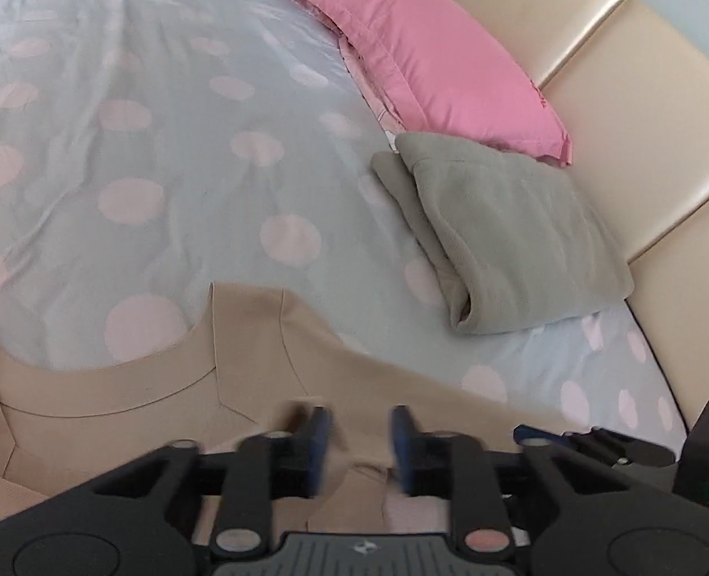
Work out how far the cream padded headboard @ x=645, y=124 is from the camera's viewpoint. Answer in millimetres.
722 millimetres
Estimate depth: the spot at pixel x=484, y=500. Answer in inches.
2.7 inches
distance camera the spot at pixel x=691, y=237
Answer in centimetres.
68.1 centimetres
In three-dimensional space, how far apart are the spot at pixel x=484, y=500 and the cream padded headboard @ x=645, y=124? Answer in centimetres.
98.3 centimetres
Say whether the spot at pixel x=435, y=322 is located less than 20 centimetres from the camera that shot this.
No
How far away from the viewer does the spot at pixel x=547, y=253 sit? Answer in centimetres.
60.4 centimetres
